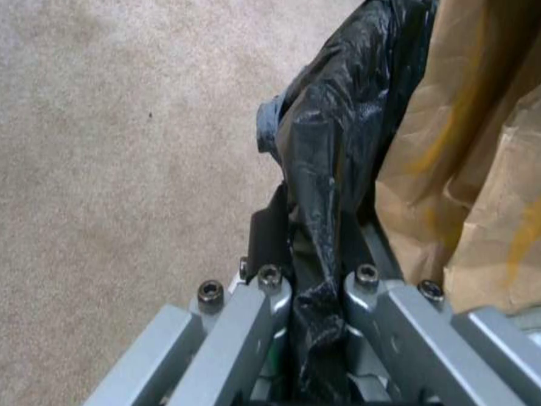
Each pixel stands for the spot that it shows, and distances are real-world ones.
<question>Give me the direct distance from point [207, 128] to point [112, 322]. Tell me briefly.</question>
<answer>Around 29.6 centimeters, point to point.</answer>
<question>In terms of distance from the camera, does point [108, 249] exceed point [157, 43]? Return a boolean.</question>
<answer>false</answer>
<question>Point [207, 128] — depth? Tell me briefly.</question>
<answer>55.1 centimeters.</answer>
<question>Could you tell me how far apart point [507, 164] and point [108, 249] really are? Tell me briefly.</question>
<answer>41.7 centimeters</answer>
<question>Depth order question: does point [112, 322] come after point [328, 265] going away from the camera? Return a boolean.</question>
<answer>true</answer>
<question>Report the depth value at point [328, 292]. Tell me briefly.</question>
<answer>Roughly 8.9 centimeters from the viewpoint.</answer>
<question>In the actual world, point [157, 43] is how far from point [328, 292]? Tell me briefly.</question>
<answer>Straight line: 59.0 centimeters.</answer>
